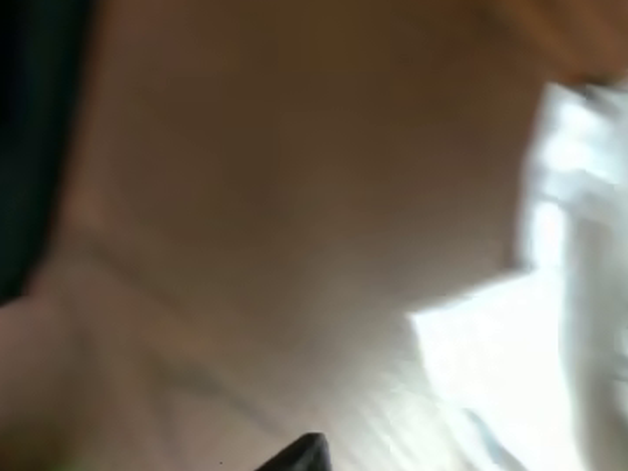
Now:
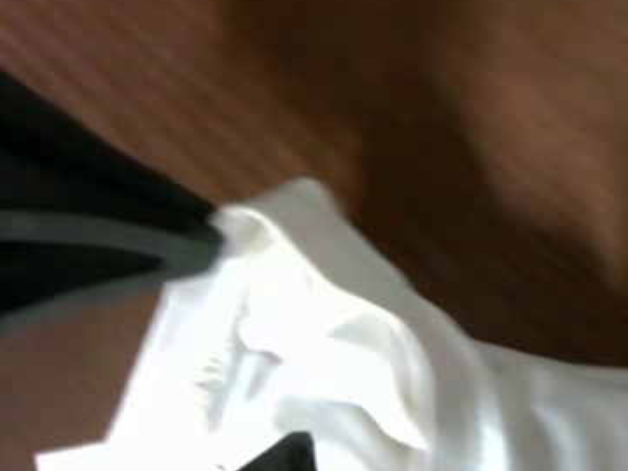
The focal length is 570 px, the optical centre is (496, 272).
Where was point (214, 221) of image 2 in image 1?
moved
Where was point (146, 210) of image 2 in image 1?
moved
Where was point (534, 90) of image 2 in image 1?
out of view
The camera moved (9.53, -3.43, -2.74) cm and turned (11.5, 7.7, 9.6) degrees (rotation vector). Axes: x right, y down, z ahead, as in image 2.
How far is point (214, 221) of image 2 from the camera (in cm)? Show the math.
Same point in image 1: it moved, so can't triangulate
Depth by eye ≈ 15.8 cm
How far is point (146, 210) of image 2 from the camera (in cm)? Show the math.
Same point in image 1: it moved, so can't triangulate
Depth by eye ≈ 13.6 cm
